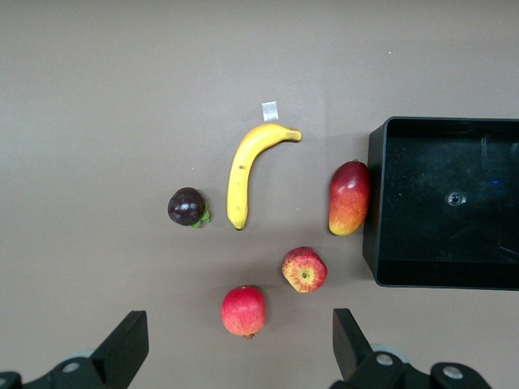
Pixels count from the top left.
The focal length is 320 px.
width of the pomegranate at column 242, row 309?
It measures about 7.4 cm.
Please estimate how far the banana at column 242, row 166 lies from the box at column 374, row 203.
20.7 cm or so.
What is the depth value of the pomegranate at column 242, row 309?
The camera is 49.7 cm from the pomegranate at column 242, row 309.
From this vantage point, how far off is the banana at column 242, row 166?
That's 49.5 cm.
